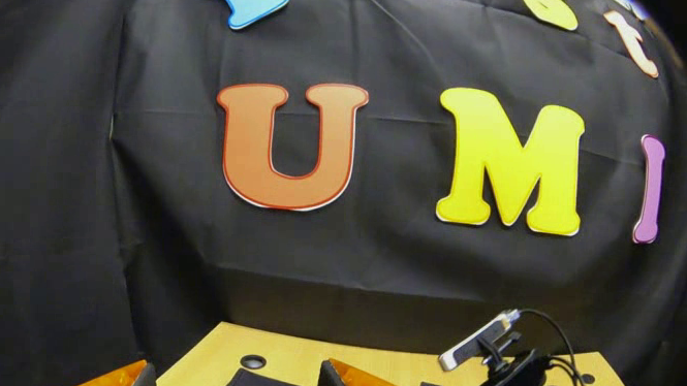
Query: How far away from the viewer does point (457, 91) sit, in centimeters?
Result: The camera is 63.6 cm from point (457, 91).
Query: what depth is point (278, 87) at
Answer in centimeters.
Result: I'd estimate 65.5 cm.
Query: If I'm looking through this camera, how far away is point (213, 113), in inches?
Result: Approximately 26.7 in.
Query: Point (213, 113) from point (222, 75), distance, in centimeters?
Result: Roughly 10.2 cm.
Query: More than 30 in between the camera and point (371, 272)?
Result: no
